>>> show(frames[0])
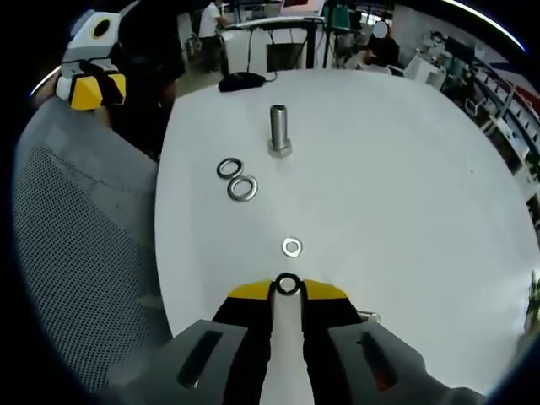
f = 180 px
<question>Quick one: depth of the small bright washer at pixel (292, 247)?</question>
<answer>about 172 mm</answer>
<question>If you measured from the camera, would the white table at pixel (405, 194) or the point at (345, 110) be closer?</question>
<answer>the white table at pixel (405, 194)</answer>
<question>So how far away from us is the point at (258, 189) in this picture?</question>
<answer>about 208 mm</answer>
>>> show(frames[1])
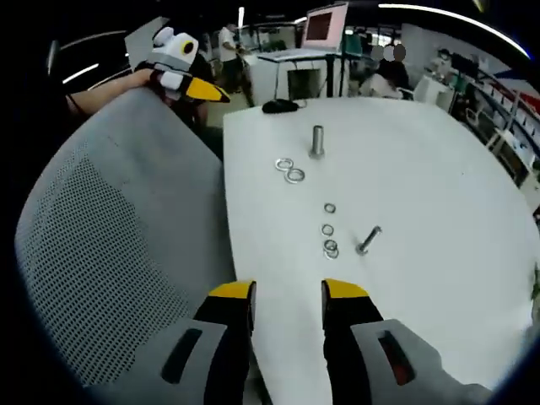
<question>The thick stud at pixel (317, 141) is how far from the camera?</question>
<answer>about 316 mm</answer>
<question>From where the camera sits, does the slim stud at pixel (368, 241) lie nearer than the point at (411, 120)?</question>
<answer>yes</answer>
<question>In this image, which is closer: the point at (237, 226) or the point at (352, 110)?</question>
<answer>the point at (237, 226)</answer>
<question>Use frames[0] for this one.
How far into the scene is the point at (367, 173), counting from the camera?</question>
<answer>about 218 mm</answer>
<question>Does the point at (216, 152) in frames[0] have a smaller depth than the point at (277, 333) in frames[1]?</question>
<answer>no</answer>
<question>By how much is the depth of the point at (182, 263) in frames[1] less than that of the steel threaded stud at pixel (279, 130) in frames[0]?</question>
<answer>29 mm</answer>
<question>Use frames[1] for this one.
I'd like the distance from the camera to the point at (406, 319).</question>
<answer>about 151 mm</answer>
